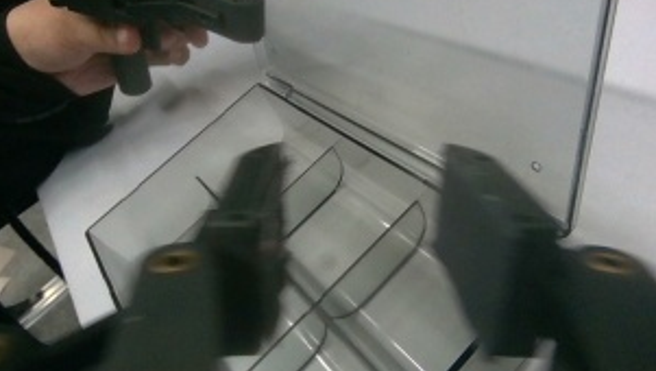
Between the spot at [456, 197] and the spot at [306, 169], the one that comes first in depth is the spot at [456, 197].
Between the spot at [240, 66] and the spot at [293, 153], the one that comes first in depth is the spot at [293, 153].
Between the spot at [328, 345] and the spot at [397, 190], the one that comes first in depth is the spot at [328, 345].
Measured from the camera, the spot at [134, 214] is 247 mm away.
